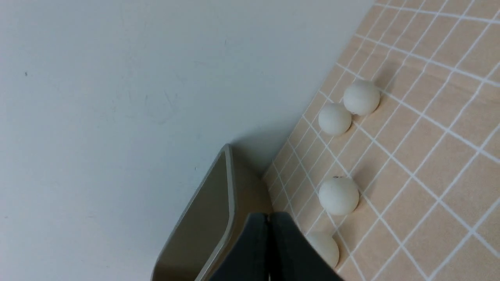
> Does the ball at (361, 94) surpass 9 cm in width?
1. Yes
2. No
2.
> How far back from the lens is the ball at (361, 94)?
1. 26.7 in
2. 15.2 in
2.
